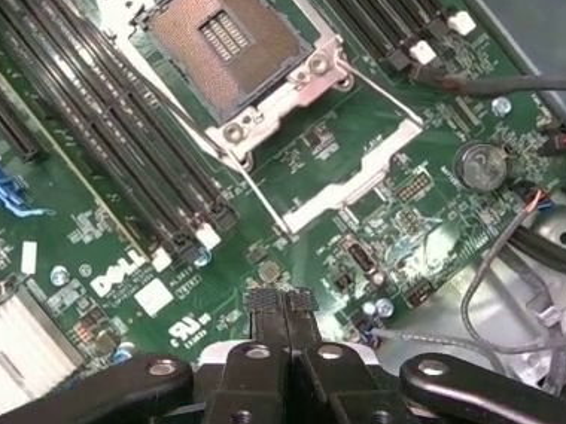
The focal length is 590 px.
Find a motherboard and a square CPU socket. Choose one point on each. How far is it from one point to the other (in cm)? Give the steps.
Motherboard: pixel (97, 97), depth ≈ 25.1 cm
Square CPU socket: pixel (233, 46), depth ≈ 25.4 cm
Difference across the image ≈ 6.2 cm
Depth difference = 25.4 − 25.1 = 0.3 cm
Total distance = √(difference across the image² + depth difference²) = √(6.2² + 0.3²) = 6.2 cm
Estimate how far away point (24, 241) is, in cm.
25.4
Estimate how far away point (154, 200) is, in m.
0.249
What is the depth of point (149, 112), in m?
0.248
